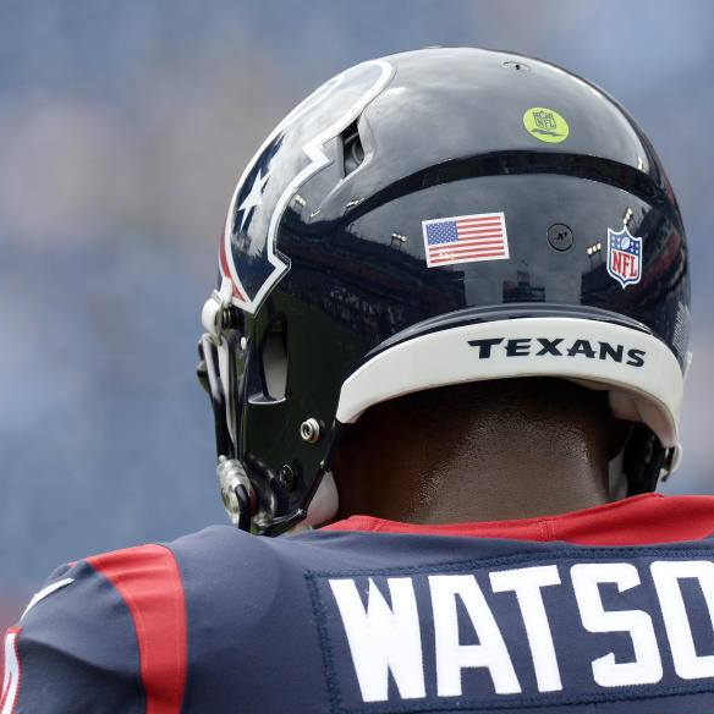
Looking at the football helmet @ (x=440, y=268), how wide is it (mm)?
270
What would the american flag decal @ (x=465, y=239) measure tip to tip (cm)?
4.4
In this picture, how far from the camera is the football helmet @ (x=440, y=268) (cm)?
110.1
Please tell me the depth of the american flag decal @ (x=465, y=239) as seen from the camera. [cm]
110.7
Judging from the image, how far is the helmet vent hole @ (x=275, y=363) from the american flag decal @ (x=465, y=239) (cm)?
15.6
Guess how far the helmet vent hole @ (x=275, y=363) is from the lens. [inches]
47.2
